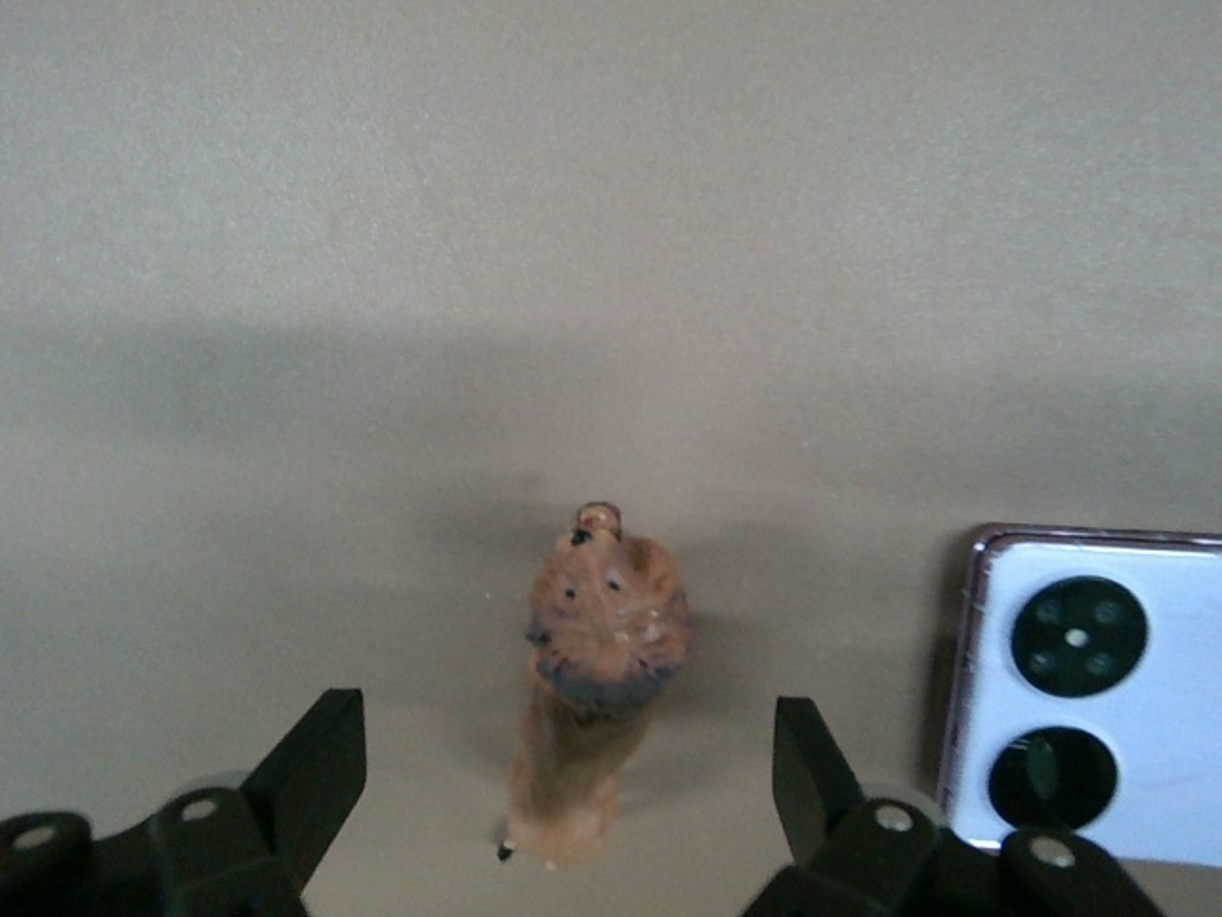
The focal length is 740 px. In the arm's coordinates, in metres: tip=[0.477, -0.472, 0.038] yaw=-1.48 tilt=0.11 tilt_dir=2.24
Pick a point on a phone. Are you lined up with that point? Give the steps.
Phone: pixel (1093, 684)
Spot straight below the gripper: (570, 746)
Error right in the image ≈ 0.124 m
Error up in the image ≈ 0.004 m
Image right, in the arm's axes = (cos(yaw), sin(yaw)) = (cos(-1.48), sin(-1.48)) = (0.091, -0.996)
Image up, in the arm's axes = (-sin(yaw), cos(yaw)) = (0.996, 0.091)
Move = error right × image right + error up × image up = 0.124 × (0.091, -0.996) + 0.004 × (0.996, 0.091) = (0.015, -0.123) m
Goal = tip + move = (0.477, -0.472) + (0.015, -0.123) = (0.492, -0.595) m
Distance to move = √(0.015² + (-0.123)²) = 0.124 m
Lined up (within 0.02 m)? 0.124 ≥ 0.02, so no
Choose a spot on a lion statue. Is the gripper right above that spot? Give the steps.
Lion statue: pixel (594, 677)
Spot straight below the gripper: (570, 746)
Error right in the image ≈ 0.010 m
Error up in the image ≈ 0.030 m
Image right, in the arm's axes = (cos(yaw), sin(yaw)) = (cos(-1.48), sin(-1.48)) = (0.091, -0.996)
Image up, in the arm's axes = (-sin(yaw), cos(yaw)) = (0.996, 0.091)
Move = error right × image right + error up × image up = 0.010 × (0.091, -0.996) + 0.030 × (0.996, 0.091) = (0.031, -0.007) m
Goal = tip + move = (0.477, -0.472) + (0.031, -0.007) = (0.508, -0.479) m
Distance to move = √(0.031² + (-0.007)²) = 0.032 m
Lined up (within 0.02 m)? 0.032 ≥ 0.02, so no
